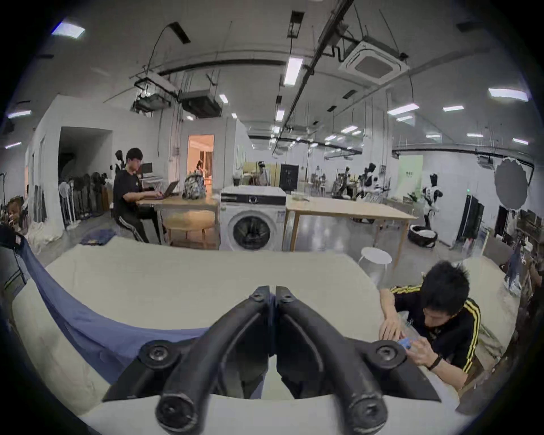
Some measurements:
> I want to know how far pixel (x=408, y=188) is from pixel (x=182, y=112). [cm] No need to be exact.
841 cm
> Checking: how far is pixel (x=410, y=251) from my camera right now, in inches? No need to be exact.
91 in
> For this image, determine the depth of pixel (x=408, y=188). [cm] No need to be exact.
348 cm
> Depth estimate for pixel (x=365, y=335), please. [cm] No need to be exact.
41 cm
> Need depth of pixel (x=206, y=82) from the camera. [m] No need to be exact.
5.13 m
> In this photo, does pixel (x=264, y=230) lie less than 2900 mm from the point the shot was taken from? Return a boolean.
true
